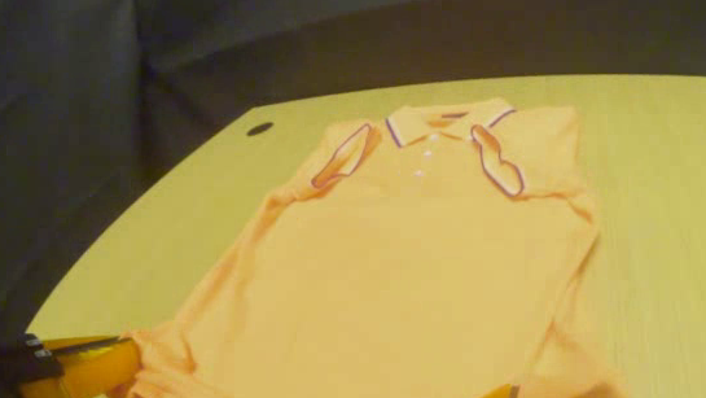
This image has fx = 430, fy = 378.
- Looking at this photo, would you say the surface at <350, 128> is nearer to the camera than the shirt @ <395, 285>? Reply YES or NO.
- NO
- Tell me the distance from the viewpoint to the surface at <311, 148>. In cm, please.
- Maybe 61.1 centimeters.
- Say which is more distant from the camera: the surface at <539, 161> or the surface at <465, 263>.
- The surface at <539, 161> is the more distant one.
- When you look at this photo, can you tell me which of the two, the surface at <514, 254> or the surface at <343, 35>, is positioned farther away from the camera that took it?
- The surface at <343, 35> is farther.
- Depth estimate for the surface at <671, 315>, please. In cm, please.
- Close to 20.5 centimeters.
